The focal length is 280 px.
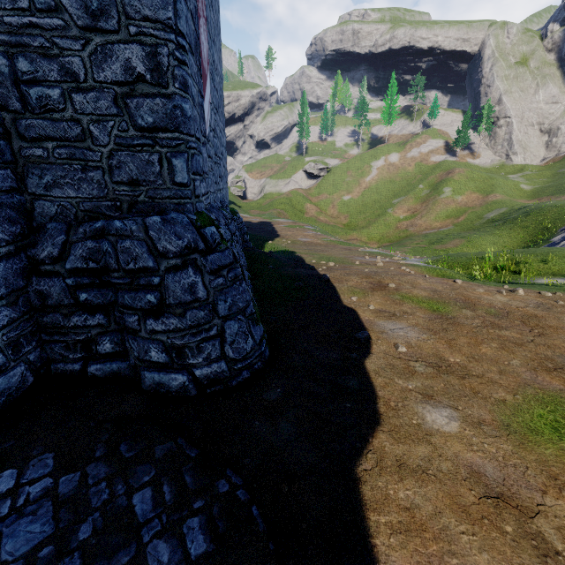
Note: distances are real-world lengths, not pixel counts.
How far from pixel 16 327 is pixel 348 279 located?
28.7 ft

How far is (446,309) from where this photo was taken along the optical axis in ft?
25.9

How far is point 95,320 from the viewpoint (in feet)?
15.7

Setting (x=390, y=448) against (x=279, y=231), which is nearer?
(x=390, y=448)

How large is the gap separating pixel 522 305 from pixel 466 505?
24.2 feet

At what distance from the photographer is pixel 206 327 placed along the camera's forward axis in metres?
4.62

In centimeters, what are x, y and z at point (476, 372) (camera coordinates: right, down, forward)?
(368, 170, 537)

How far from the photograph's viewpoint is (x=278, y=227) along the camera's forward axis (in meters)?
34.3

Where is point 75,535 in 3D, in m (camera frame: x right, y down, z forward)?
(-2.05, 2.50, 2.79)

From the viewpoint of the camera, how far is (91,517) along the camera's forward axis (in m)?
2.94

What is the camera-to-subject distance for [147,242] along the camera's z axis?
441cm

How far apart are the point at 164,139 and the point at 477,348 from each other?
7385 mm

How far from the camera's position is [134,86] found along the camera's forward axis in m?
4.35

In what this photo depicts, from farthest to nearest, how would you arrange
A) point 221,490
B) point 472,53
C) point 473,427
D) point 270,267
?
point 472,53, point 270,267, point 473,427, point 221,490

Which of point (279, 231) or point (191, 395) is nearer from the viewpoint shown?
point (191, 395)

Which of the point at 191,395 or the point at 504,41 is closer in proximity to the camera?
the point at 191,395

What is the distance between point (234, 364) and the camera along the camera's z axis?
4840 mm

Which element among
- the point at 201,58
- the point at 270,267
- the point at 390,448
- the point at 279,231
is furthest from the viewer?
the point at 279,231

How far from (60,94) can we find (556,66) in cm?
10254

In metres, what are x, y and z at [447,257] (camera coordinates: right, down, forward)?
(11.25, -1.72, 19.30)

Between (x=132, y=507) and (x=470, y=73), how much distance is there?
10973 centimetres

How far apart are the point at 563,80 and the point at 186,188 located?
99.0m

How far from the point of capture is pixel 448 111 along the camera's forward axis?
7900cm
